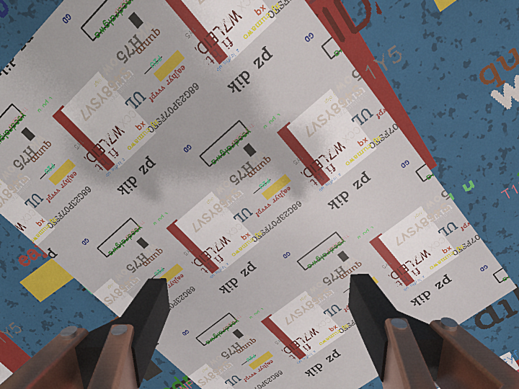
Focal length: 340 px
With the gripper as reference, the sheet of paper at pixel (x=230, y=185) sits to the left.
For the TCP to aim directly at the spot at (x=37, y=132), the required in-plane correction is 0.123 meters left and 0.056 meters up.
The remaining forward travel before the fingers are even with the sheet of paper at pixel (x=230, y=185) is 0.071 meters.
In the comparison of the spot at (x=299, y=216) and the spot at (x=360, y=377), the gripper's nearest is the spot at (x=299, y=216).
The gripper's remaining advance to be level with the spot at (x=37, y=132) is 0.073 meters.
